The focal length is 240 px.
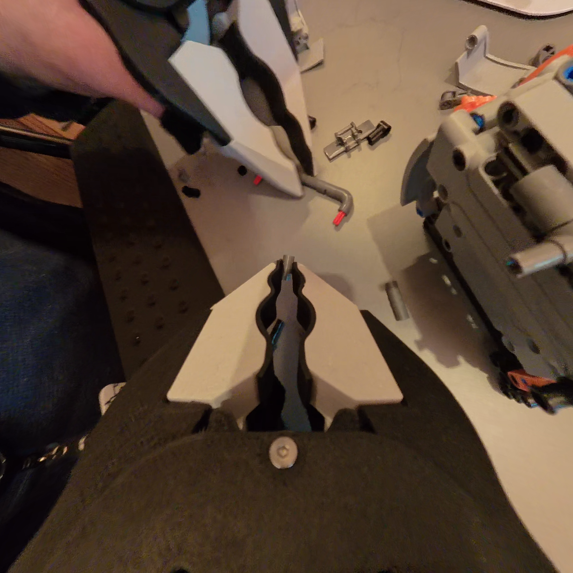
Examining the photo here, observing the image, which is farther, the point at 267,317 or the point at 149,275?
the point at 149,275

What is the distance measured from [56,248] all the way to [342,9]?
0.325 m

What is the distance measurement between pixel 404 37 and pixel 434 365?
0.243 m

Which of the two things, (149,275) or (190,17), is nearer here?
(190,17)

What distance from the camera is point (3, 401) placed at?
5.17 inches

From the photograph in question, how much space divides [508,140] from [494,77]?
0.163m

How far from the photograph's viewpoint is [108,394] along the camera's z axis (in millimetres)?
175

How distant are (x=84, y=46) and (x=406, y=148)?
18.6 cm

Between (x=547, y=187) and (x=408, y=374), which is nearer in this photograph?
(x=547, y=187)

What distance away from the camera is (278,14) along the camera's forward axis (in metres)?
0.131

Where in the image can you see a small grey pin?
(287, 263)

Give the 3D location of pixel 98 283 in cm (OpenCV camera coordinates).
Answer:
(-16.9, -0.3, 21.5)

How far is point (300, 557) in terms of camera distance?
3.7 centimetres

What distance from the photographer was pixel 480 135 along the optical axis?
0.061m

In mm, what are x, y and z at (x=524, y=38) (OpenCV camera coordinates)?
(154, -161, 156)

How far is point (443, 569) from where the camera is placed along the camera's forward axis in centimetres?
3.7

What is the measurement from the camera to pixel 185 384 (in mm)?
67

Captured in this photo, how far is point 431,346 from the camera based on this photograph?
0.454ft
